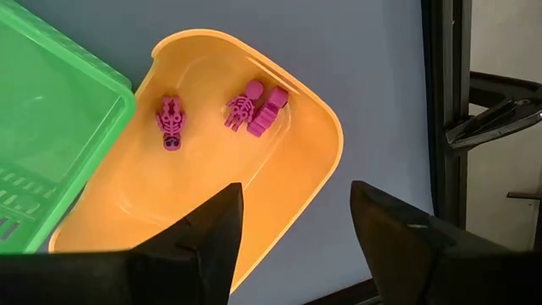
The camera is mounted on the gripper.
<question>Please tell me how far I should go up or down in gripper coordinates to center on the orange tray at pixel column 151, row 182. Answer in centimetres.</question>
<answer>3.3 down</answer>
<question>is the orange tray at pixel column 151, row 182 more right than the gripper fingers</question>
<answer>No</answer>
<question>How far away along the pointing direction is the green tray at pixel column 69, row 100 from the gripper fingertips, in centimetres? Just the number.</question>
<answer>6.8</answer>
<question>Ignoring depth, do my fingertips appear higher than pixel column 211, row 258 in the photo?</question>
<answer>Yes</answer>
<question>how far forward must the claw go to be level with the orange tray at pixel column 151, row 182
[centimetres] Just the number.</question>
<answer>7.8</answer>
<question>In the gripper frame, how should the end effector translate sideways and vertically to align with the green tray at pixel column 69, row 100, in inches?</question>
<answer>5.1 to the left / 1.1 up</answer>
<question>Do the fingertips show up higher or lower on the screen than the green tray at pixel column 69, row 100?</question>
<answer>Lower</answer>
